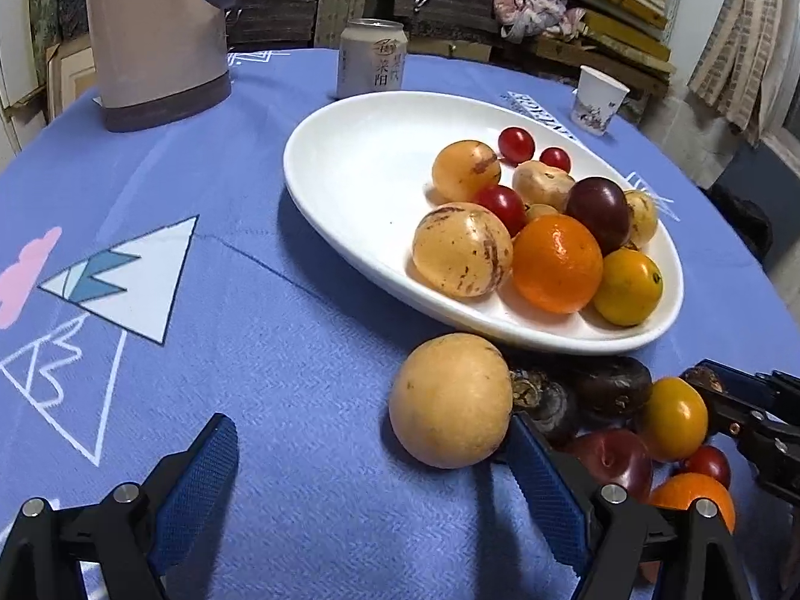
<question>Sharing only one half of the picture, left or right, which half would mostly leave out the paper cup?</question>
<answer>left</answer>
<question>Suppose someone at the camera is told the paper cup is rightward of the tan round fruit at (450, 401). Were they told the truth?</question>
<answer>yes</answer>
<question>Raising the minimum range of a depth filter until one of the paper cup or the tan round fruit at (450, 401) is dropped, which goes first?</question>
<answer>the tan round fruit</answer>
